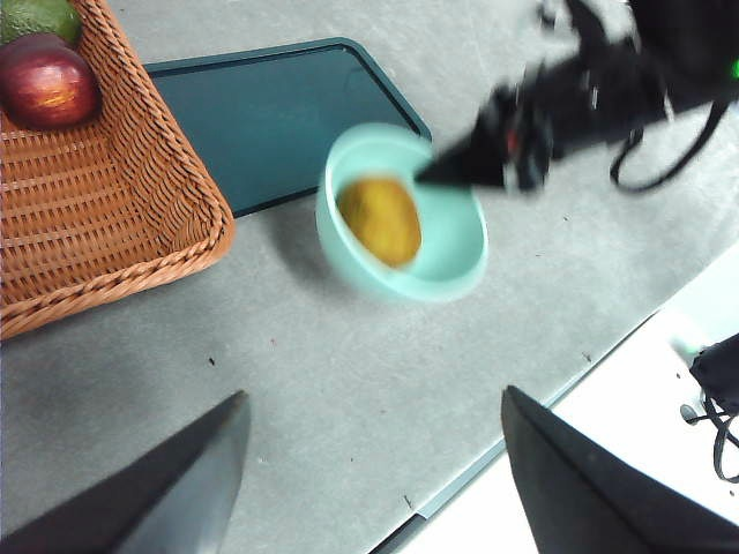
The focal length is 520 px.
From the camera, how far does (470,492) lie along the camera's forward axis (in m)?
0.37

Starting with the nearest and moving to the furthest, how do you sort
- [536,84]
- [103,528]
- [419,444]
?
[103,528]
[536,84]
[419,444]

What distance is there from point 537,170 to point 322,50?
32.1 cm

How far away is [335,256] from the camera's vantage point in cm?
34.6

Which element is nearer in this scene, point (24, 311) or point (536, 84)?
point (24, 311)

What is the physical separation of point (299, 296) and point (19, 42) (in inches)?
9.80

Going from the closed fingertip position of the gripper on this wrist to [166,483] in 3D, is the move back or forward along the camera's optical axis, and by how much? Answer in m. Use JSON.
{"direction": "back", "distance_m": 0.040}

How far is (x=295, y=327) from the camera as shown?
0.38m

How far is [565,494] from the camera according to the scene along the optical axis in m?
0.09

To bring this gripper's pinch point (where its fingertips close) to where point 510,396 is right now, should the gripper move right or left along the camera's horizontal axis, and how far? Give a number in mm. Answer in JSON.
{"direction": "right", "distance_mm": 28}

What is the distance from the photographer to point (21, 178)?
352 mm

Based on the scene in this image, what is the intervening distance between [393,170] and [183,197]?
0.505ft

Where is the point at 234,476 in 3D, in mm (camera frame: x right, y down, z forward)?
(-30, 41, 110)

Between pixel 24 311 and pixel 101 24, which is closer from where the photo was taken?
pixel 24 311

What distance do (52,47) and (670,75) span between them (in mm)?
381

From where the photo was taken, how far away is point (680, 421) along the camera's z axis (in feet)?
1.54

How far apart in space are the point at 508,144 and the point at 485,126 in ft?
0.08

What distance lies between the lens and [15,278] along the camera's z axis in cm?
31.9

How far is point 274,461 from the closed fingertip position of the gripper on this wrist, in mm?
234

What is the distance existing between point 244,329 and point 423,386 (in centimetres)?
13.9

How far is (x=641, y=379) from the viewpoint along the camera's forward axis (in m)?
0.48

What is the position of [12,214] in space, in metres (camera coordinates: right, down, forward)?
(-0.235, -0.041, 0.338)

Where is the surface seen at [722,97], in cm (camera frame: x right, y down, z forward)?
(19.1, -10.0, 29.1)

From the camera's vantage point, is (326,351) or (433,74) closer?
(326,351)

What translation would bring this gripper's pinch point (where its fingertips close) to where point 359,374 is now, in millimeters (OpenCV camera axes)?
(-14, 41, 258)

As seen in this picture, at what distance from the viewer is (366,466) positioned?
35.0 centimetres

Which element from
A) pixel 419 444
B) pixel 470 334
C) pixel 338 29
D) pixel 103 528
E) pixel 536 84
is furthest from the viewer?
pixel 338 29
